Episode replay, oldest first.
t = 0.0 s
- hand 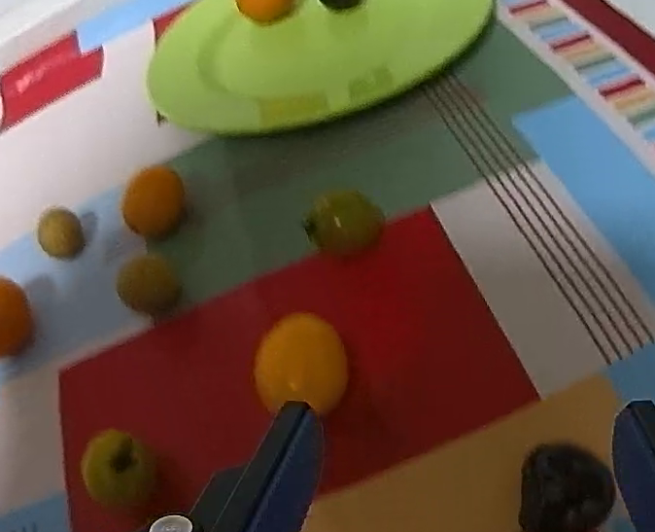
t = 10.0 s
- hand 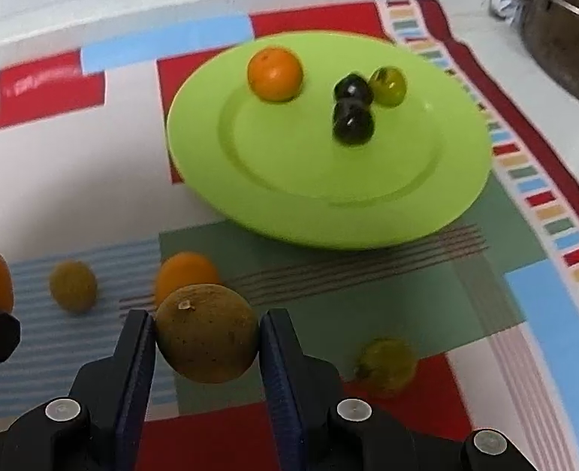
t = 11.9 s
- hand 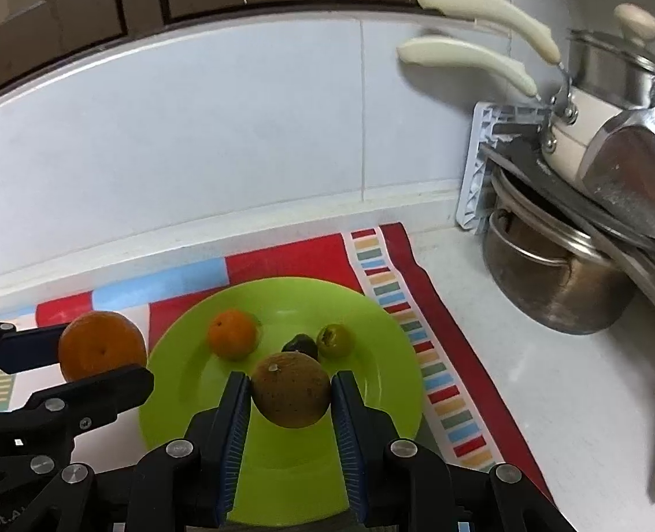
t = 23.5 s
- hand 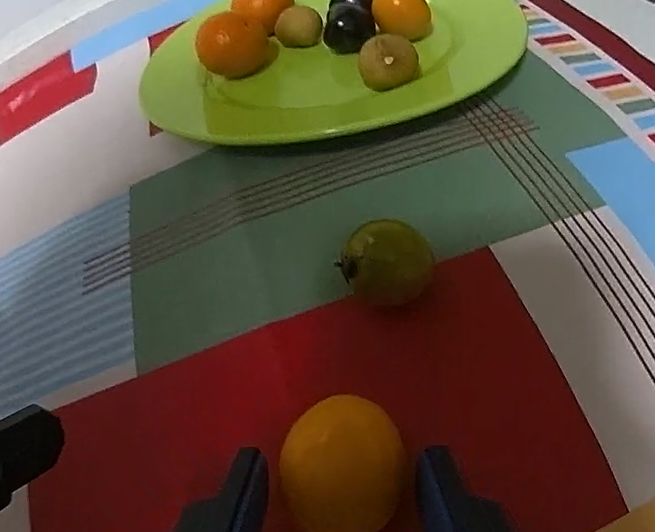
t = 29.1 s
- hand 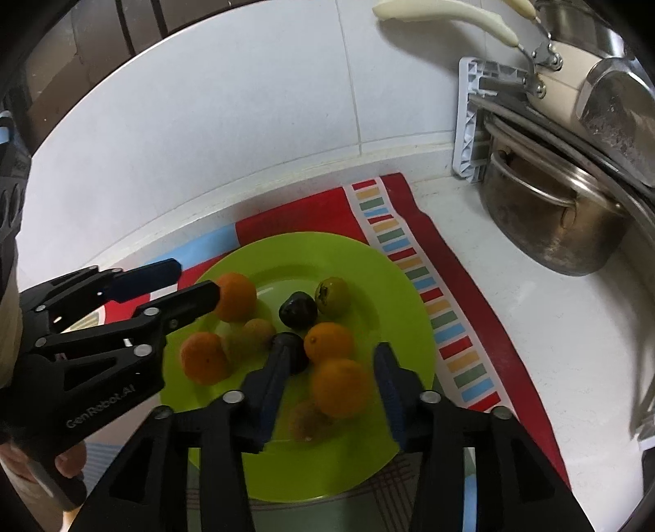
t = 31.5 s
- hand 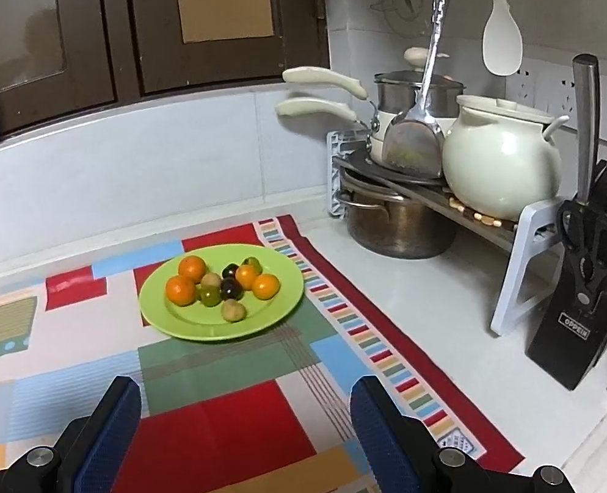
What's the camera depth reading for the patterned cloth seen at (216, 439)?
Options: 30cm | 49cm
30cm
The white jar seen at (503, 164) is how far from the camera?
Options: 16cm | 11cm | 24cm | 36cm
36cm
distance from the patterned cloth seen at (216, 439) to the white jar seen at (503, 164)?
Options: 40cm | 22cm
40cm
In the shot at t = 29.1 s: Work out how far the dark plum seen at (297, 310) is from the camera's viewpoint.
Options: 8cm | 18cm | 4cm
18cm
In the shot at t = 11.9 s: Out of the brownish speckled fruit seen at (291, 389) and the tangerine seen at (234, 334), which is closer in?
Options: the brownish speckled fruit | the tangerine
the brownish speckled fruit
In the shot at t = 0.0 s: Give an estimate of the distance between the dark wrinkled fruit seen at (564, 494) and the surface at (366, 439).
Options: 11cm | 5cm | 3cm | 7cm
7cm
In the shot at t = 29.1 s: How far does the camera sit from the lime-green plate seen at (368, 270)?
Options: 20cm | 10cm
20cm
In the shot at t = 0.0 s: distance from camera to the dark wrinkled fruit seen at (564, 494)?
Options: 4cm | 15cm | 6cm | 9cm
15cm
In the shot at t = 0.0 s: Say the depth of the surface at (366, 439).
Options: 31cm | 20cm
20cm
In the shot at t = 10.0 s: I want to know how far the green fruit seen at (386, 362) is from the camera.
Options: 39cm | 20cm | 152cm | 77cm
20cm
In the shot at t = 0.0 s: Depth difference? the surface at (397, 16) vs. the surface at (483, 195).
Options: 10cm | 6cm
10cm
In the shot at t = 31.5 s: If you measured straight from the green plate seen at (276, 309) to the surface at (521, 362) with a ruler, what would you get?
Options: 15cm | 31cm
31cm
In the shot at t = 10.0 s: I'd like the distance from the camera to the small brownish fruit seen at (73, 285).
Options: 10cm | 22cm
22cm
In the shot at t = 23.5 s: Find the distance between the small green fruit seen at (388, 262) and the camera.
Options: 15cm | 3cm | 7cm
15cm
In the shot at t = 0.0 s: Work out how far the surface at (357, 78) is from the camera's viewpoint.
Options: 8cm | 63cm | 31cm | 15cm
31cm
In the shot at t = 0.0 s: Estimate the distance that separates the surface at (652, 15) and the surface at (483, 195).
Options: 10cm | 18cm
18cm
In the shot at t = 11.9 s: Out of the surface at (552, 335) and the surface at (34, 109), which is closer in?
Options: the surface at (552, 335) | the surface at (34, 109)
the surface at (34, 109)
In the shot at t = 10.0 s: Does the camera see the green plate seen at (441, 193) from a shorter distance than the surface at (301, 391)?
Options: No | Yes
No
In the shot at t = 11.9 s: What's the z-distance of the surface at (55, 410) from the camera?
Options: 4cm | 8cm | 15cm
8cm
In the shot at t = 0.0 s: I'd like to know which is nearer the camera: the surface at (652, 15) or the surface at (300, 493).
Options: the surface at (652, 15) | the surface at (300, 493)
the surface at (300, 493)
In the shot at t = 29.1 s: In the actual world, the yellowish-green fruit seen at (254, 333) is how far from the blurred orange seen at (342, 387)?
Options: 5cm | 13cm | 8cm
8cm
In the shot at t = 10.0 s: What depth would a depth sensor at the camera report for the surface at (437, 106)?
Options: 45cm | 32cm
32cm
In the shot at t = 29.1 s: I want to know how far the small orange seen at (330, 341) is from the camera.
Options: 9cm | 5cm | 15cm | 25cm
15cm
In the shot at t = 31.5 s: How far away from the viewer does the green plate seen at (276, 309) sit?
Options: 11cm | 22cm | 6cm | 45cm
45cm
